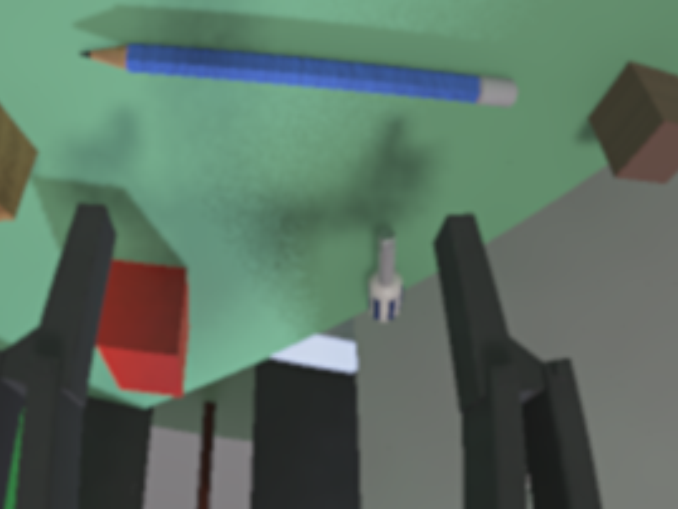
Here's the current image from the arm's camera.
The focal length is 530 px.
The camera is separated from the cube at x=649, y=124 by 16.3 centimeters.
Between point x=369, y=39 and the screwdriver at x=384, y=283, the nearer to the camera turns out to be point x=369, y=39.
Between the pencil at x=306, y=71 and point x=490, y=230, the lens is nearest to the pencil at x=306, y=71.
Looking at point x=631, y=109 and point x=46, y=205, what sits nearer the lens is point x=631, y=109.
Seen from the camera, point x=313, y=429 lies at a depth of 177.2 centimeters.
